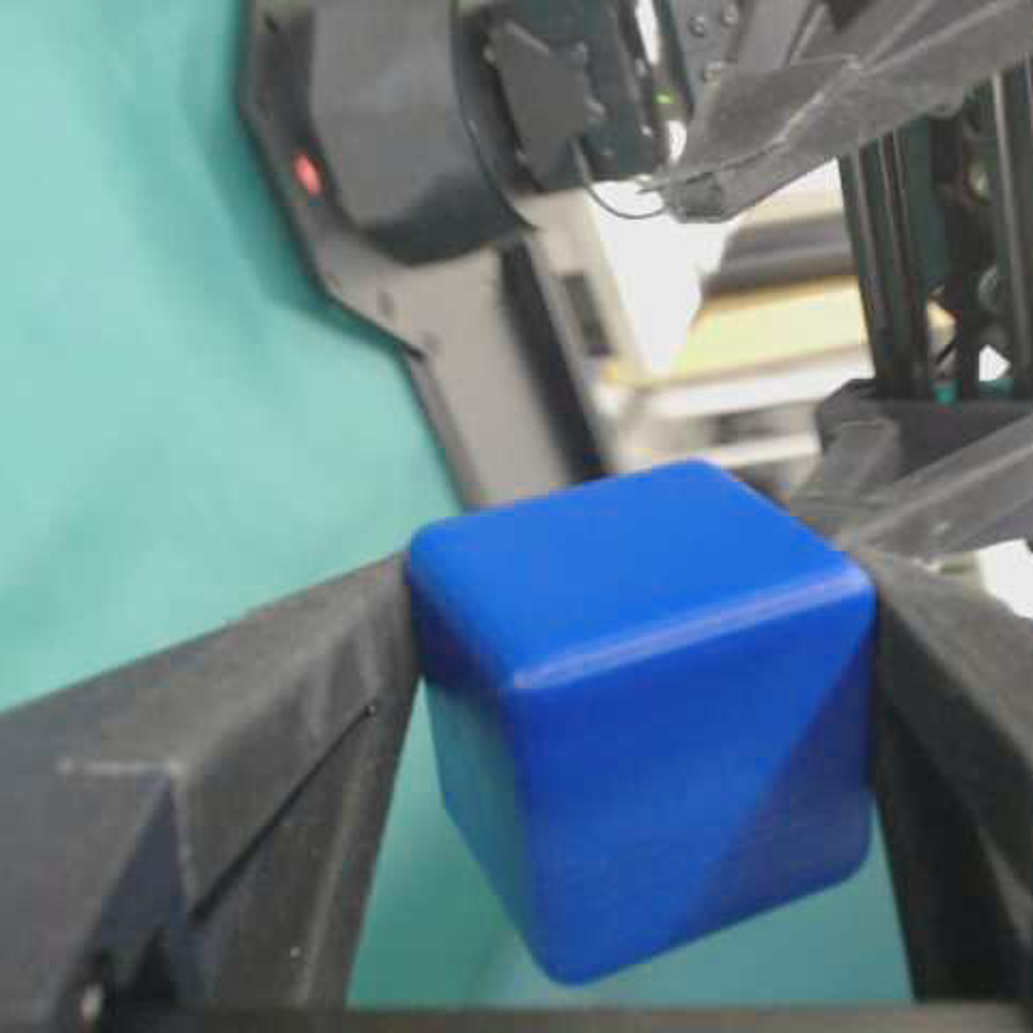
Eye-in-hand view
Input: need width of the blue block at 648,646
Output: About 4.8 cm
